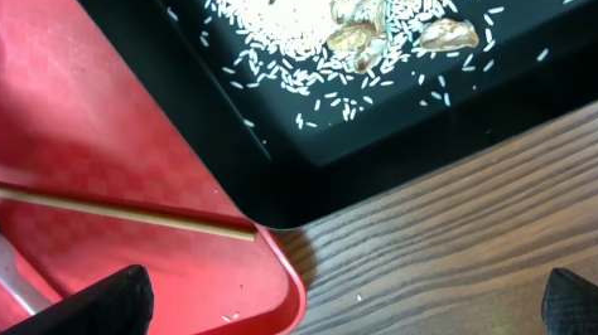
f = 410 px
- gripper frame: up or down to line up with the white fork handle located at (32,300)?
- Down.
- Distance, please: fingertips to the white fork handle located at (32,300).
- 0.352 metres.
